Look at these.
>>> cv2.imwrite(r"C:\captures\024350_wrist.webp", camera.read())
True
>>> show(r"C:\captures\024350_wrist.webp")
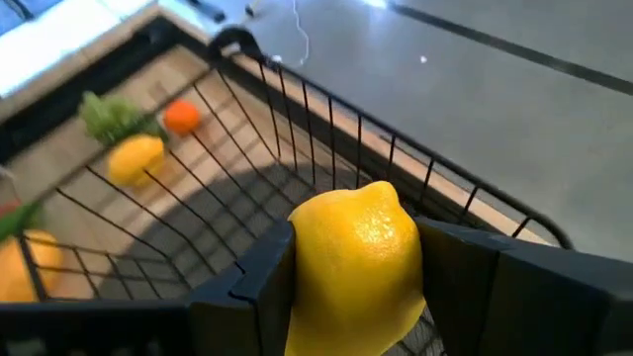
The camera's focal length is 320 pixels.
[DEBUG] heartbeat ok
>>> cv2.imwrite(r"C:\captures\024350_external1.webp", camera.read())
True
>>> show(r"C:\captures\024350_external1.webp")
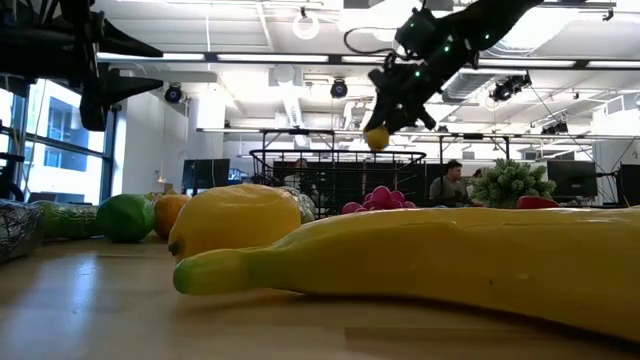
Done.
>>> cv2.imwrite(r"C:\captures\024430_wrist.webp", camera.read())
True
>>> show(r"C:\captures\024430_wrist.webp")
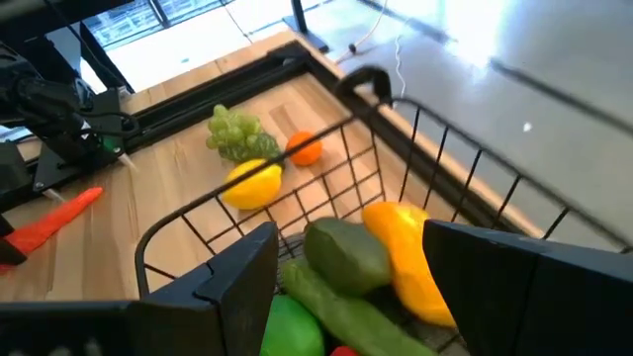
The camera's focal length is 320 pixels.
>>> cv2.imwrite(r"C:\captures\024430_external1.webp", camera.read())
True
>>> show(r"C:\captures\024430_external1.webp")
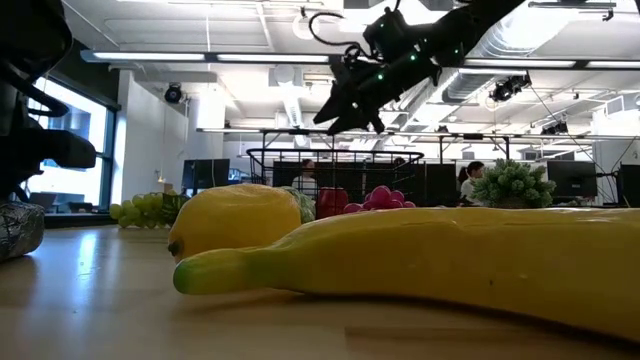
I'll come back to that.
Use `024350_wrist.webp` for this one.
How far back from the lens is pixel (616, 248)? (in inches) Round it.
40 inches from the camera.

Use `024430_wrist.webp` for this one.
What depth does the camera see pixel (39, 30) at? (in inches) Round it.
Somewhere near 25 inches.

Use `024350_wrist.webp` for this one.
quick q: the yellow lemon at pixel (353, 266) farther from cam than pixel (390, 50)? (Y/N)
N.

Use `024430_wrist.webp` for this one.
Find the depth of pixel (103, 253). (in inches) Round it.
Close to 14 inches.

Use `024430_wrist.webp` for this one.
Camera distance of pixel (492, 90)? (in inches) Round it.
Approximately 68 inches.

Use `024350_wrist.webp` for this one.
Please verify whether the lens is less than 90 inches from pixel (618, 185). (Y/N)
Y.

